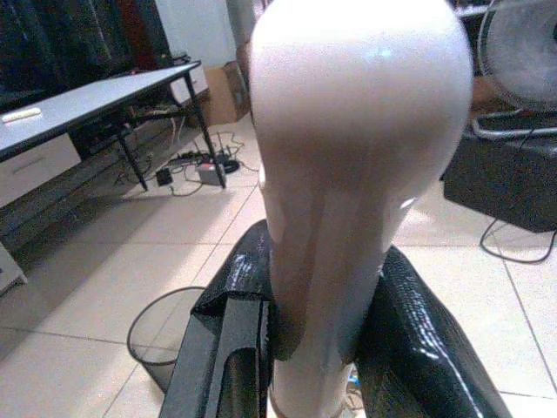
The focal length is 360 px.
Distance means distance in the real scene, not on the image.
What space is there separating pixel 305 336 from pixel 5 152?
1.033m

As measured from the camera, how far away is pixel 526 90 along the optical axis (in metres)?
1.024

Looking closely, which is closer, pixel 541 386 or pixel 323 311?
pixel 323 311

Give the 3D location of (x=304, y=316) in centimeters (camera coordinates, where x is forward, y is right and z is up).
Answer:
(6.4, 0.4, -2.0)

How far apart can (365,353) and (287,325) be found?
0.016 m

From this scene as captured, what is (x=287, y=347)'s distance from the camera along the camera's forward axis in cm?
7.0

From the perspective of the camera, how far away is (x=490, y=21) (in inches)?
39.07

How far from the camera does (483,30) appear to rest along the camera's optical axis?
1005 millimetres

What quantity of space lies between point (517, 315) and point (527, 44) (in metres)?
0.748

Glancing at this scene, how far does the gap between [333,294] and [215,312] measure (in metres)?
0.021

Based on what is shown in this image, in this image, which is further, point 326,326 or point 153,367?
point 153,367

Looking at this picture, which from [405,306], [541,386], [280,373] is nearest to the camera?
[405,306]

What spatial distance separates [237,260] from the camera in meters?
0.075

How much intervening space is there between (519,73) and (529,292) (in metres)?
0.623

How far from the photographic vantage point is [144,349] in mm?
855

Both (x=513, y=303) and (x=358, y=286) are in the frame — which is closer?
(x=358, y=286)

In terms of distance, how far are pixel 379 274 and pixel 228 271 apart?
30mm

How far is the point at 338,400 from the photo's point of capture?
3.57 inches

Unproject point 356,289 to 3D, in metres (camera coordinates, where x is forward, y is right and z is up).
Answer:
(0.060, 0.013, -0.014)

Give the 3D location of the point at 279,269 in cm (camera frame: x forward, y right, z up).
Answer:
(6.5, 0.0, -1.1)

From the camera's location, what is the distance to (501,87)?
3.424 feet

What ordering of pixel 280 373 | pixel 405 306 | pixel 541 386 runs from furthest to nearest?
pixel 541 386, pixel 280 373, pixel 405 306

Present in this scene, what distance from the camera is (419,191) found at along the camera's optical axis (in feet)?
0.201
